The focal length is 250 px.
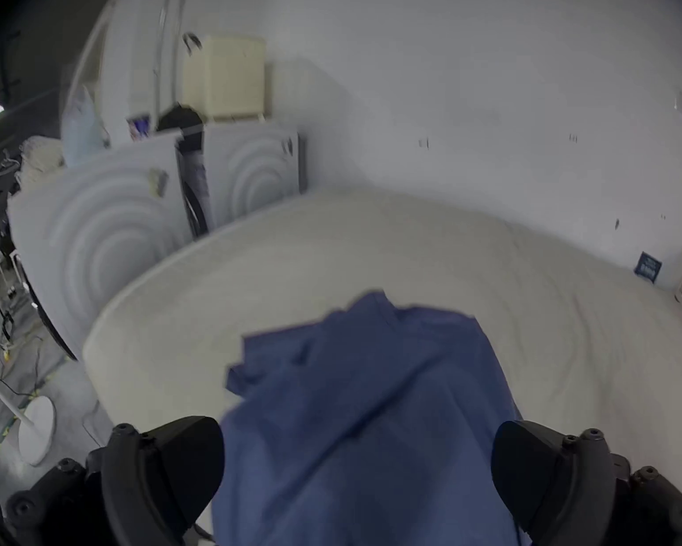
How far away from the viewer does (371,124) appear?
1.069 meters

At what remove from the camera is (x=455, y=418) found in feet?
0.778

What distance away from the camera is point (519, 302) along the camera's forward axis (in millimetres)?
421

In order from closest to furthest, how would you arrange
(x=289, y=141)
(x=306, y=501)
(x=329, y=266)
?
1. (x=306, y=501)
2. (x=329, y=266)
3. (x=289, y=141)

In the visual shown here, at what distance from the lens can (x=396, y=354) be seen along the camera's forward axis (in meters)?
0.314

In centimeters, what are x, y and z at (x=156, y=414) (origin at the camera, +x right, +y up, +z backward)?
(-24.7, -17.5, -23.8)

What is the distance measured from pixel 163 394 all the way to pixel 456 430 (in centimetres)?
38.0

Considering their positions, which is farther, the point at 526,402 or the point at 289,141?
the point at 289,141

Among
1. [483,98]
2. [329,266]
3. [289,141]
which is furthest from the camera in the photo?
[289,141]

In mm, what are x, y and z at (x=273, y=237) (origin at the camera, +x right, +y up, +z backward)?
(-175, 93, -639)

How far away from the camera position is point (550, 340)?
0.329 m

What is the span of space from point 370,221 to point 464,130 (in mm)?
641

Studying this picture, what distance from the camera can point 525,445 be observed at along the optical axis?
5.3 cm

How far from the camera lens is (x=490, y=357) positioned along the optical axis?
313mm

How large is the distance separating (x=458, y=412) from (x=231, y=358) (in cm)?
30.9

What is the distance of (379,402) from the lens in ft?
0.833

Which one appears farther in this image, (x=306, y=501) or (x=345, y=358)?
(x=345, y=358)

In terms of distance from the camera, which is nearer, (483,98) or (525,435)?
(525,435)

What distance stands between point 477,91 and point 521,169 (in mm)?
381

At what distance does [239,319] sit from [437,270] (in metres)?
0.397

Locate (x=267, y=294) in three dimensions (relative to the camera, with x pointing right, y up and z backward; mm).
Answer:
(-134, -37, -444)

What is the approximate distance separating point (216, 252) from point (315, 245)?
24.8 cm

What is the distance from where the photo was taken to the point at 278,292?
1.472 ft
